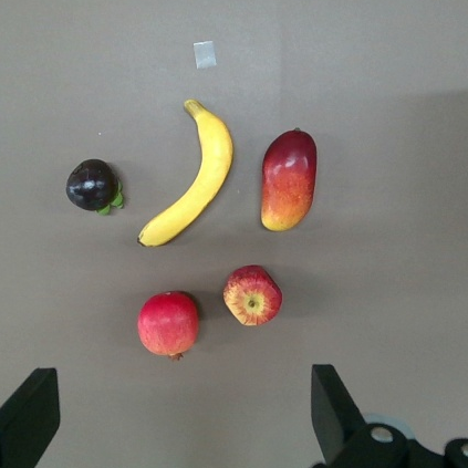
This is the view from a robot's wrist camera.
### Suppose the gripper grabbed at its current spot and missed the evenly red round fruit at [168, 319]; from the camera's view, was the miss to the right or left of the evenly red round fruit at [168, 319]?
right

### Suppose the banana at [173, 220] stays put and the gripper edges right from the camera's view. Does the gap between them shrink?
no

### After trading the spots of the banana at [173, 220] and the apple at [251, 292], which way would the banana at [173, 220] have moved in the picture, left or right?
right

### Suppose someone exchanges the positions of the evenly red round fruit at [168, 319] and the apple at [251, 292]; where would the apple at [251, 292] sit relative to the evenly red round fruit at [168, 319] in the photo, left or right?
left

